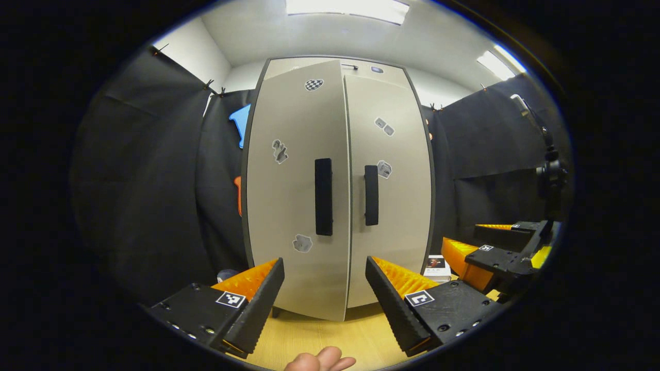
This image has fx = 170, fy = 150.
The camera's distance to the point at (467, 188) is greater than its distance to the point at (248, 286) by 52.2 cm.
Relative to the camera, the point at (203, 162) sits at a depth of 60.6 cm.
The point at (221, 290) appears at a camera distance of 6.5 cm.
Measured from the camera, the point at (445, 159) is 67.7 cm away.
From the viewpoint of this photo, the point at (375, 277) is 11.0 cm away.
The point at (262, 271) is at a depth of 10.6 cm.
